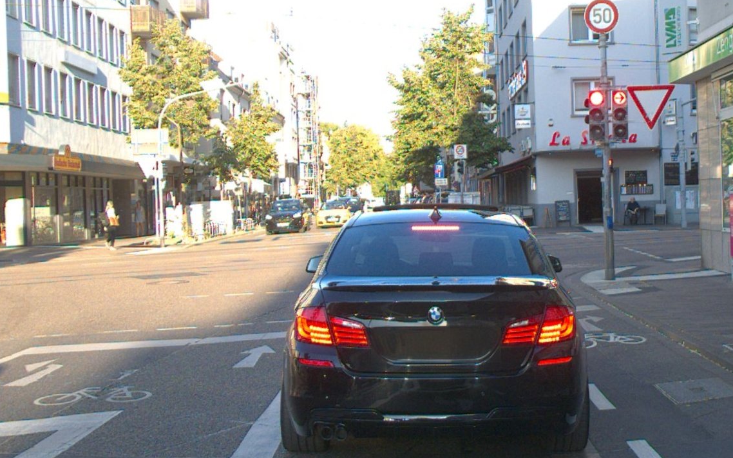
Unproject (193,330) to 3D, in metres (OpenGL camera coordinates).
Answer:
(-2.08, -1.18, -12.92)

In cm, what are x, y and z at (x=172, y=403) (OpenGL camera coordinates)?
(-148, -128, -824)

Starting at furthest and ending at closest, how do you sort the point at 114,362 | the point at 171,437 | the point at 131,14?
the point at 131,14 > the point at 114,362 > the point at 171,437

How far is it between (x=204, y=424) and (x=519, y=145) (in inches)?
1812

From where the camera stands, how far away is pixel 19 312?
51.6 ft

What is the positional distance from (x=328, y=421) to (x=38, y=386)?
4582 mm

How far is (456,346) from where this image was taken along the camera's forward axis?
5.57 metres

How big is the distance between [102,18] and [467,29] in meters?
17.1

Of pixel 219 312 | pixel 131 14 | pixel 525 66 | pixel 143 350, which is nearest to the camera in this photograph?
pixel 143 350

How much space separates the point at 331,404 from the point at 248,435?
154 cm

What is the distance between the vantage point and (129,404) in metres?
8.27

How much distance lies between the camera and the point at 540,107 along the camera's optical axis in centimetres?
4624

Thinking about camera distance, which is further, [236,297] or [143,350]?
[236,297]

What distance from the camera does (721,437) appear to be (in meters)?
6.42

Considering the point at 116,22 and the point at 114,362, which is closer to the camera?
the point at 114,362

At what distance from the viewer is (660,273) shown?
700 inches

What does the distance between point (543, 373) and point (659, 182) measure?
42.5 metres

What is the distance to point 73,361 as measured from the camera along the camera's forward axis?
10.7 m

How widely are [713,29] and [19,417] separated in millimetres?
13551

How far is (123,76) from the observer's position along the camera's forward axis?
45.4m

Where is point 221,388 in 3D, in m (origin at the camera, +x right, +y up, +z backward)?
(-1.20, -1.26, -8.87)

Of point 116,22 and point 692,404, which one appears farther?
point 116,22

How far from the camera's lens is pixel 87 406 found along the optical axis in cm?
821
